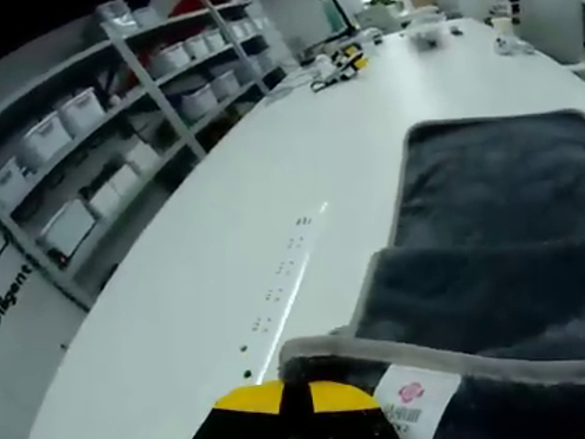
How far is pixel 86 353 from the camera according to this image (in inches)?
18.29

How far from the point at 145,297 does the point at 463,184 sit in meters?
0.553

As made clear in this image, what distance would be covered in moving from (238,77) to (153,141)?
4.845 feet

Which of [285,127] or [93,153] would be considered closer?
[285,127]

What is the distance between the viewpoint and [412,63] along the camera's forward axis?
0.801 metres

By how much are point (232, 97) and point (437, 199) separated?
3045 millimetres

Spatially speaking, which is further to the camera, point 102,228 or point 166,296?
point 102,228

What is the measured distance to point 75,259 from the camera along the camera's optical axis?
4.787 feet

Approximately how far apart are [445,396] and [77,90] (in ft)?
9.931

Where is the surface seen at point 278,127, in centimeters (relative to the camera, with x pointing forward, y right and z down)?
(86.7, -4.2, -28.2)

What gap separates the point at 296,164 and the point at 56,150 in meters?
1.675

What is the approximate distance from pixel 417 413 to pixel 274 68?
4291 mm

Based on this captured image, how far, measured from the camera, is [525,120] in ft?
1.065

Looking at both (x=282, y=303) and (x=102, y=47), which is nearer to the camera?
(x=282, y=303)

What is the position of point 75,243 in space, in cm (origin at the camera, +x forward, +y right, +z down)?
(161.7, -148.3, 12.4)

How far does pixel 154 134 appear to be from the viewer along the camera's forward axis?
2.672 meters

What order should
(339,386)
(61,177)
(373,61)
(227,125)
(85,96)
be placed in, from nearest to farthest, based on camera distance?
(339,386)
(373,61)
(85,96)
(61,177)
(227,125)

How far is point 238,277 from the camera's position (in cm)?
39.8

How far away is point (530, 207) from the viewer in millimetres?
231

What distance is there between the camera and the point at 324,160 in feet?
1.763

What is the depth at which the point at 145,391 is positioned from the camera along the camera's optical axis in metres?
0.310

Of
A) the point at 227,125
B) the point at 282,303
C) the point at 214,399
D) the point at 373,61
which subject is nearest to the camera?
the point at 214,399

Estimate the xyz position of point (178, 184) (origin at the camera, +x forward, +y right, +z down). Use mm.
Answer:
(2784, -1133, -372)
